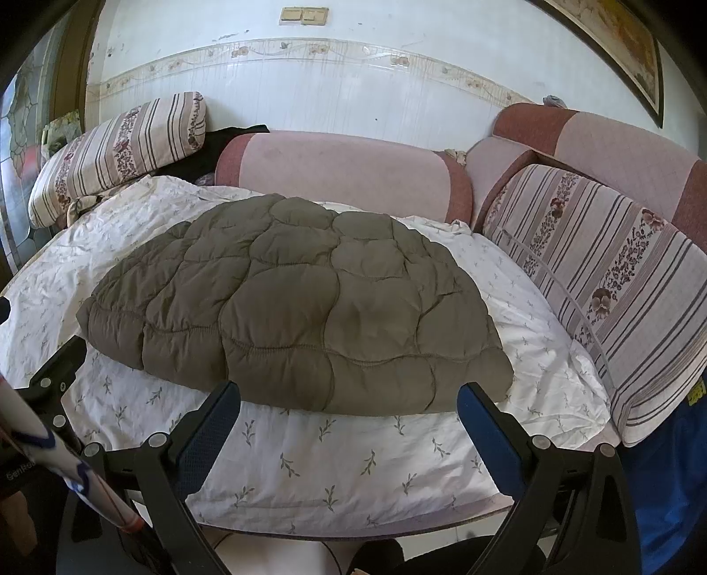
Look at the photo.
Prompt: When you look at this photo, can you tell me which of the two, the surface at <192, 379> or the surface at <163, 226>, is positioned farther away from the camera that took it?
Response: the surface at <163, 226>

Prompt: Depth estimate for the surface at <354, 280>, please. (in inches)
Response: approx. 11.6 inches

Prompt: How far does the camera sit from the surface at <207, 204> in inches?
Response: approx. 25.7 inches

